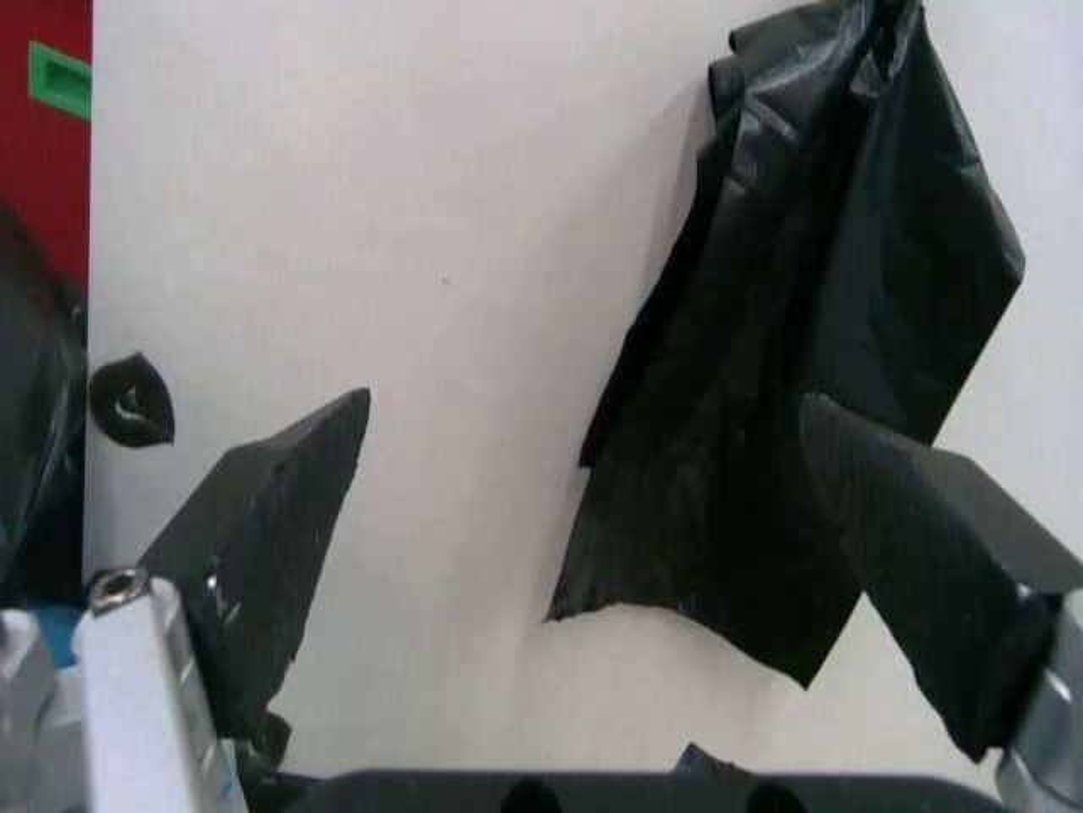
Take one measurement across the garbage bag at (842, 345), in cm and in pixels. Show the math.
Physical size ≈ 26.5 cm
Edge pixels: (657, 283), (960, 385)
Apparent size = √((960 − 657)² + (385 − 283)²) = 320 px
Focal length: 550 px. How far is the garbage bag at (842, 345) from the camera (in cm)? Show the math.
Depth = focal length × physical size ÷ apparent size = 550 × 26.5 ÷ 320 = 45.5 cm
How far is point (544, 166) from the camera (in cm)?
43.9
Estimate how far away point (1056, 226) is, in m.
0.499
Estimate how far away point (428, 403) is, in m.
0.486
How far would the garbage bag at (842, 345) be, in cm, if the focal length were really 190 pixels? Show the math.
Depth = focal length × physical size ÷ apparent size = 190 × 26.5 ÷ 320 = 15.7 cm
